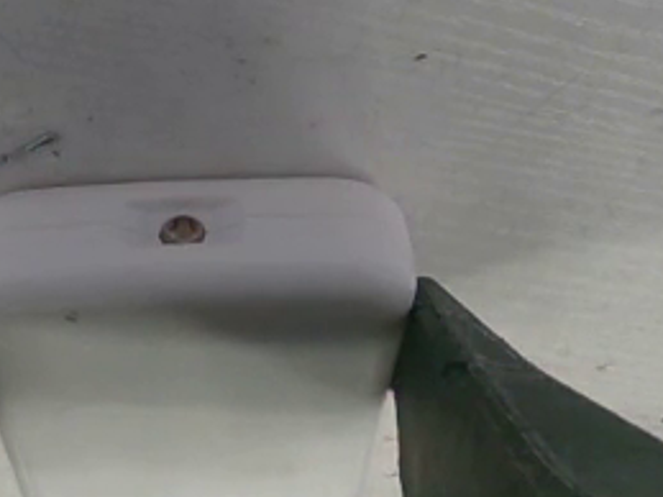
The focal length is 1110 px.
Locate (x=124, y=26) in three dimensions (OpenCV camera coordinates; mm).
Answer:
(-21, -22, 109)

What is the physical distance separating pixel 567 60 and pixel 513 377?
3.6cm

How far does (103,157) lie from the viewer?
12.6 cm

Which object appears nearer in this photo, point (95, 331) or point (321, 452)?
point (95, 331)

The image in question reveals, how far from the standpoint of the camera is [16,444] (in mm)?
148

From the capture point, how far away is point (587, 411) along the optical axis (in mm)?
100

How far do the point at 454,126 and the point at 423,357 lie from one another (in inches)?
1.04

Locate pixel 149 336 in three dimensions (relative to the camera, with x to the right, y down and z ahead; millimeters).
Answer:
(-22, 10, 130)

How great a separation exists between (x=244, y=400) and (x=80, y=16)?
2.28 inches

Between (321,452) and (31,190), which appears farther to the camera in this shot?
(321,452)

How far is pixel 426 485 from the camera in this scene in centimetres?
12.0

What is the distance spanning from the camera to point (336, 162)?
13.2 centimetres

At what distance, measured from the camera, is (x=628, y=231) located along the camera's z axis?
0.495 ft

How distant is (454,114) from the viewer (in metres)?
0.126

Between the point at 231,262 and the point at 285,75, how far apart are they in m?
0.022

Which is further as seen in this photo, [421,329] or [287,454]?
[287,454]

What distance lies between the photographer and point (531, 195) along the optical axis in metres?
0.142
